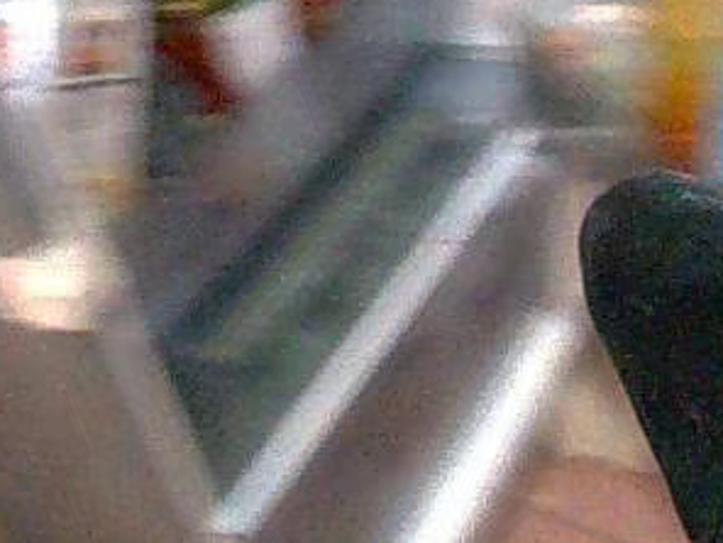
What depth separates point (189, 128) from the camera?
64.0 centimetres

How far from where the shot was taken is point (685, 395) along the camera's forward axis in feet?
0.29

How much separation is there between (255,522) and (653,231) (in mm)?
519

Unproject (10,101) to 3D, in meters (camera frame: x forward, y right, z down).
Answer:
(0.330, -0.121, -0.058)

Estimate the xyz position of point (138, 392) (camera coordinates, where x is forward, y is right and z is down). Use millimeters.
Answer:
(432, -98, 53)

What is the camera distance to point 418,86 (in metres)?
0.89

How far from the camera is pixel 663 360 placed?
0.09 m

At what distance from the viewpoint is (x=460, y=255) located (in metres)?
0.75

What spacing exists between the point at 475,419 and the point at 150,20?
47.1 centimetres

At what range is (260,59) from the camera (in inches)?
27.52

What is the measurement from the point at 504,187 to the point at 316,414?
0.825ft

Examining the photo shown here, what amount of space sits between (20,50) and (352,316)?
29.9cm

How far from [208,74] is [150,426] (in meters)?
0.29

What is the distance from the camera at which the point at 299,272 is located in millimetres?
726

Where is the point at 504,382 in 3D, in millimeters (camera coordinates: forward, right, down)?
(939, 125, 99)

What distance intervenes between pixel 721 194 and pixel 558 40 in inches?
23.64

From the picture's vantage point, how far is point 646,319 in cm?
9.5

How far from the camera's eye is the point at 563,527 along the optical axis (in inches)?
38.27
